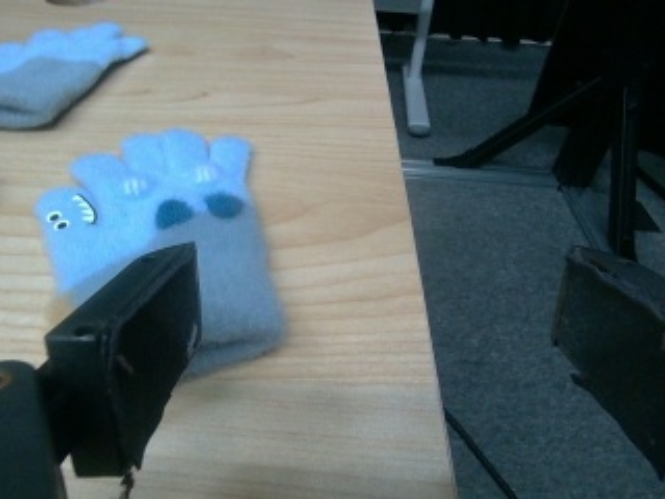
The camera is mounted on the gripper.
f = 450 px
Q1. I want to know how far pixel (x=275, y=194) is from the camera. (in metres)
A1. Estimated at 0.20 metres.

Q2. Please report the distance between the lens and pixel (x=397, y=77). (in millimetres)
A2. 1719 millimetres.

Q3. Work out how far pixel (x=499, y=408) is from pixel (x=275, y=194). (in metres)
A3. I get 0.73 metres.

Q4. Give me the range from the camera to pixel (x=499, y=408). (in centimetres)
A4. Pixel (x=499, y=408) sits about 78 centimetres away.

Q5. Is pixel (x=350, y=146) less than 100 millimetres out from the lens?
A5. no

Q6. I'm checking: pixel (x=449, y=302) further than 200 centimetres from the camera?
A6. no

